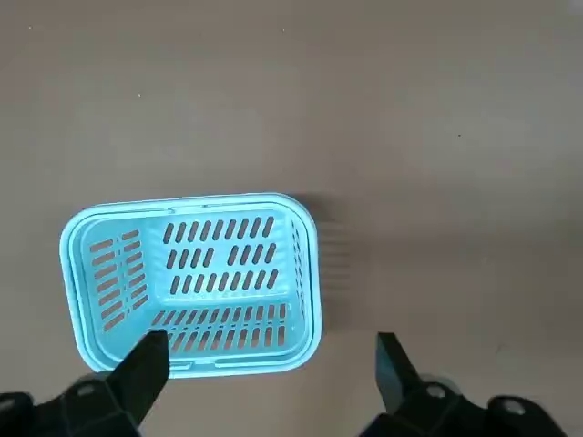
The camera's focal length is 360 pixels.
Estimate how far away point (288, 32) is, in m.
0.566
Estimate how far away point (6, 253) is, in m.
0.626
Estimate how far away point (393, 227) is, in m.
0.616
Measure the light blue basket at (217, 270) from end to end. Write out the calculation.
True size ~ 32.2 cm
Opposite edges: (67, 294), (318, 279)
Size in pixels = sqrt((318 - 67)**2 + (294 - 279)**2) = 251 px
